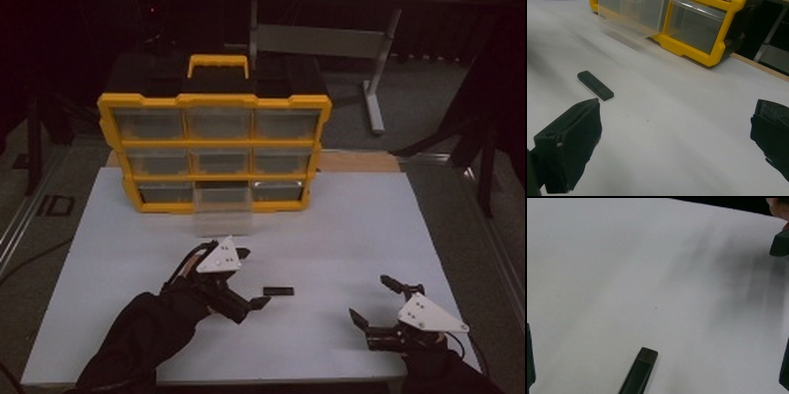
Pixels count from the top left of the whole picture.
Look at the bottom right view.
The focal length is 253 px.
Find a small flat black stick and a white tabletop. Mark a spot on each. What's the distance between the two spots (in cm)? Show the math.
Small flat black stick: at (635, 380), depth ≈ 20.3 cm
White tabletop: at (631, 272), depth ≈ 30.8 cm
Gap in the image plane ≈ 10.9 cm
Depth gap = 30.8 − 20.3 = 10.5 cm
Straight-line distance = √(gap in the image plane² + depth gap²) = √(10.9² + 10.5²) = 15.1 cm
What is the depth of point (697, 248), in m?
0.35
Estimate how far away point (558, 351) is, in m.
0.23
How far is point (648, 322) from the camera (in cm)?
25.6
